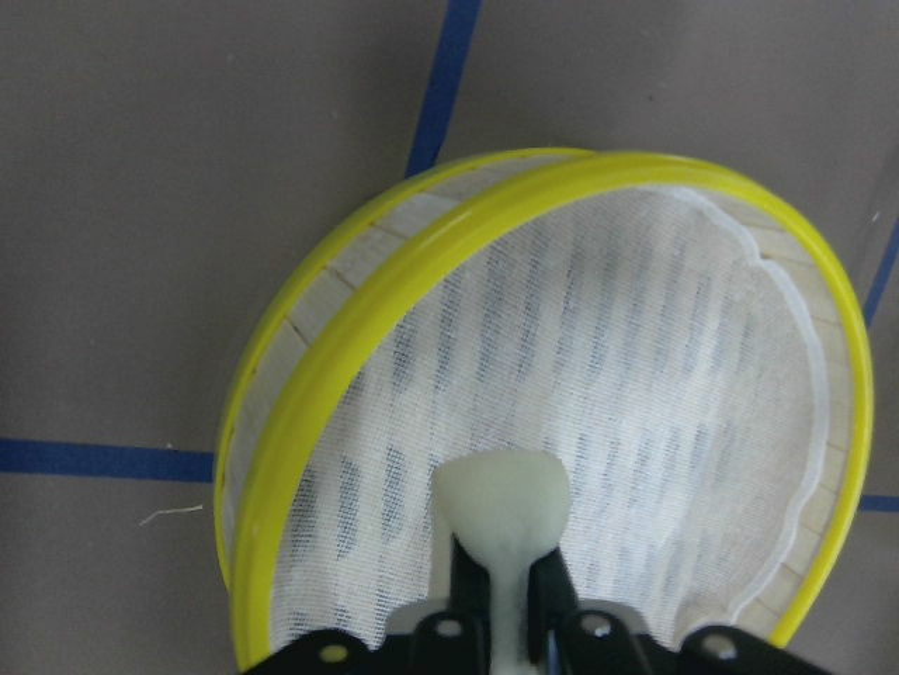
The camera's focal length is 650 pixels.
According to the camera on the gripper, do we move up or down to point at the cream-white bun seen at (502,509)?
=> up
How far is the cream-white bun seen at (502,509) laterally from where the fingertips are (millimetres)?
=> left by 2
